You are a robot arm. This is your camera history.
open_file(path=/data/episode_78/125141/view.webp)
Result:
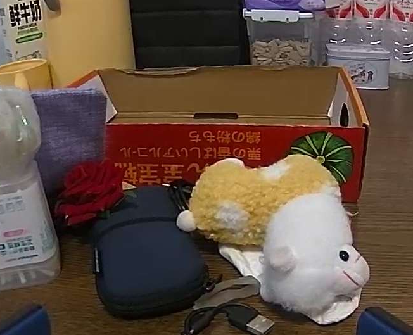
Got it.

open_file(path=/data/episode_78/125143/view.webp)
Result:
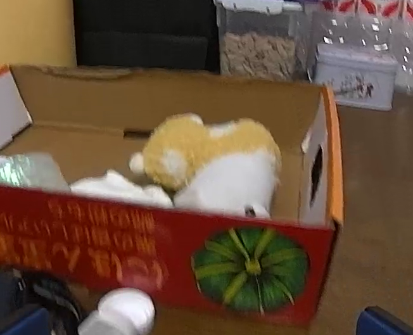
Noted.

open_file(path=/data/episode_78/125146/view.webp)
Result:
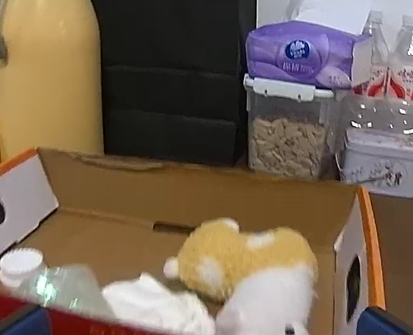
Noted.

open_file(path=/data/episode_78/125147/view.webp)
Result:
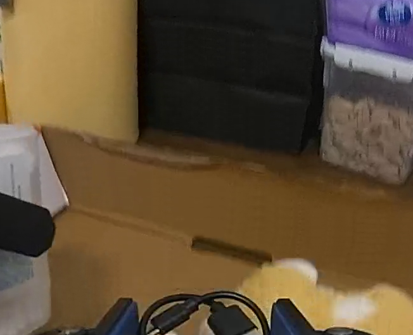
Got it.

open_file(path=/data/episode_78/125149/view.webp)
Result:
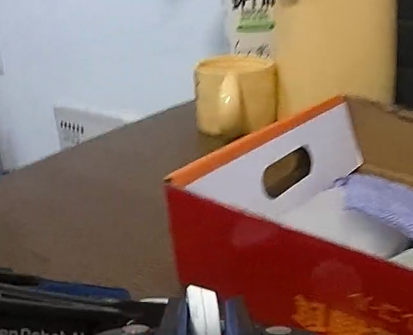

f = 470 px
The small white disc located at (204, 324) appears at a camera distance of 122 mm.
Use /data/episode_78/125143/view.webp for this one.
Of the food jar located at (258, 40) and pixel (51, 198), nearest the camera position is pixel (51, 198).
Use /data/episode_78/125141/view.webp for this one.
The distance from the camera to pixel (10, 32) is 763 mm.
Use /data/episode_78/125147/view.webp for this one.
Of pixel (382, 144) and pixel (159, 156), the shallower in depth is pixel (159, 156).
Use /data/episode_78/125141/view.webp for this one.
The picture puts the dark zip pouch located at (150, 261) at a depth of 292 mm.
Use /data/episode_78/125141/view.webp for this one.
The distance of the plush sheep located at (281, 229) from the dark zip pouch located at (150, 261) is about 84 mm.
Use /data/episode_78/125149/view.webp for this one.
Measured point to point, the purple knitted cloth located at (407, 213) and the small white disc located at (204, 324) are 176 mm apart.
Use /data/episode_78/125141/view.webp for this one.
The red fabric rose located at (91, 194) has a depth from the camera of 336 mm.
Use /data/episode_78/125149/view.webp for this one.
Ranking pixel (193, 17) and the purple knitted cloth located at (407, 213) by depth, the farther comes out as pixel (193, 17).
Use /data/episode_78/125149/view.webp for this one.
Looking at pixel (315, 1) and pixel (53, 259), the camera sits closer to pixel (53, 259).
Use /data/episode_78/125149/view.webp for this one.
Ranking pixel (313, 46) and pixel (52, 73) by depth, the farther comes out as pixel (52, 73).
